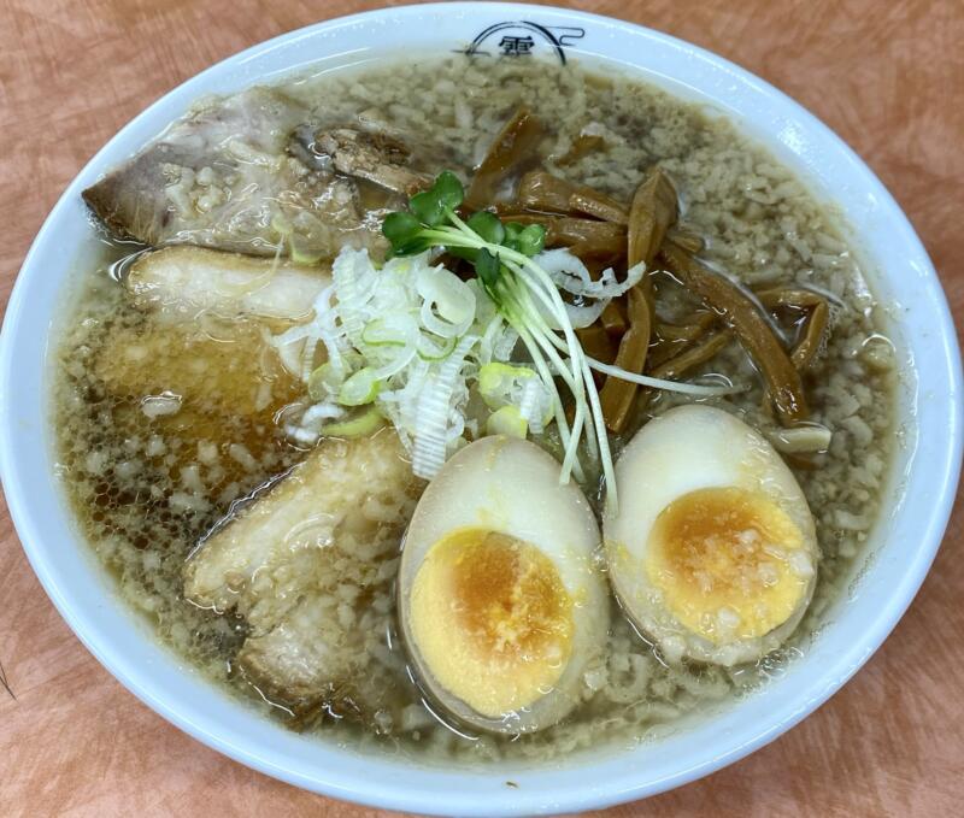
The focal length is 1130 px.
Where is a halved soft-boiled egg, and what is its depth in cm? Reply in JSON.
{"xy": [503, 588], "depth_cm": 20.9}
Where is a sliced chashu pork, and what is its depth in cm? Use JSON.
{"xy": [233, 186], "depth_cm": 26.2}
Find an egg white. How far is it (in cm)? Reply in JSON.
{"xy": [527, 518], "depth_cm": 21.7}
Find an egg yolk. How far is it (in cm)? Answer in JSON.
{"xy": [491, 621], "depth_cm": 20.6}
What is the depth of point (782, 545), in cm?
21.4
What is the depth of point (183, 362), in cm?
24.5
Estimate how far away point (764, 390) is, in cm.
24.3
